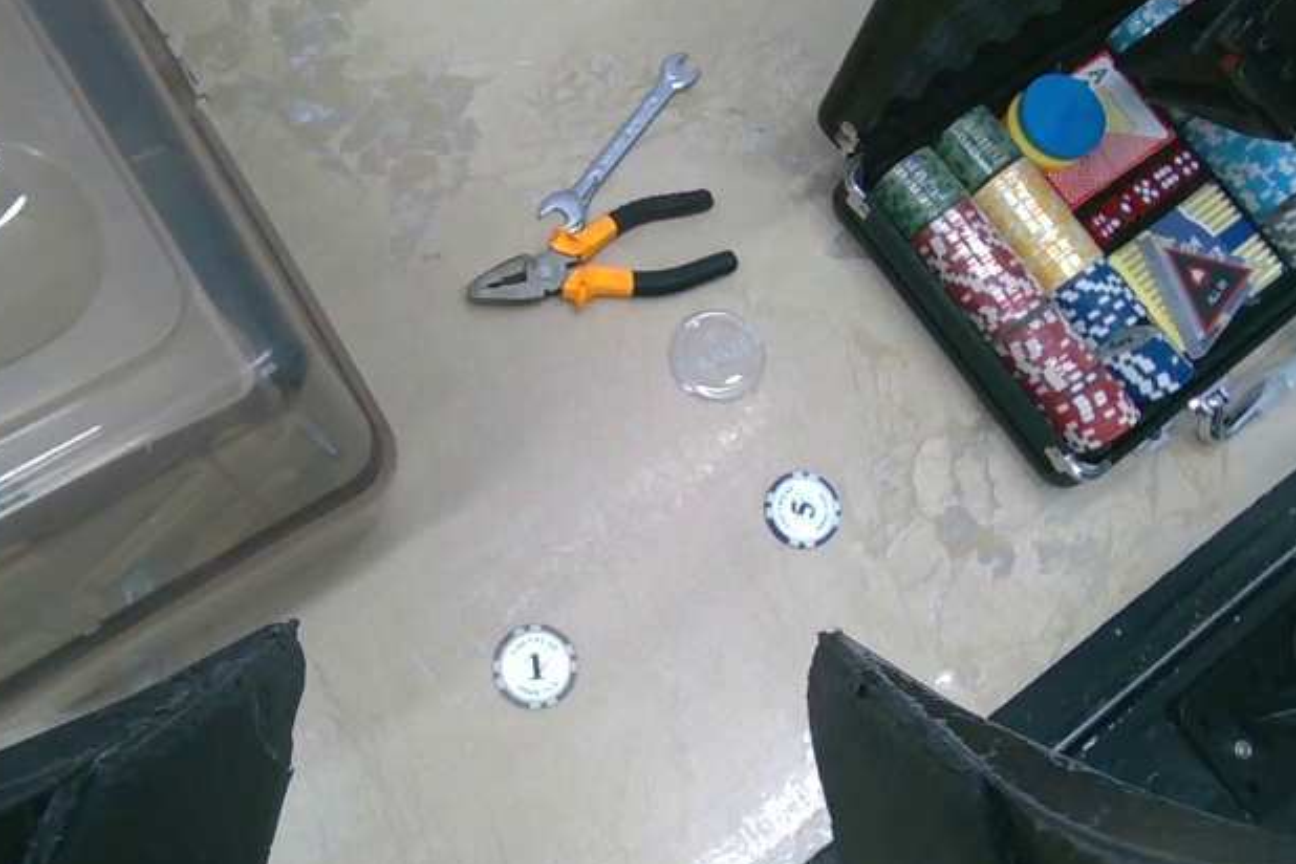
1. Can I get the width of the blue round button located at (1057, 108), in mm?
About 50 millimeters.
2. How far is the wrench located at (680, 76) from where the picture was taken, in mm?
Looks like 508 millimeters.
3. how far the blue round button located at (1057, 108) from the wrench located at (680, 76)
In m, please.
Around 0.208 meters.
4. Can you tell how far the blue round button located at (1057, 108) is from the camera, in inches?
Maybe 19.3 inches.
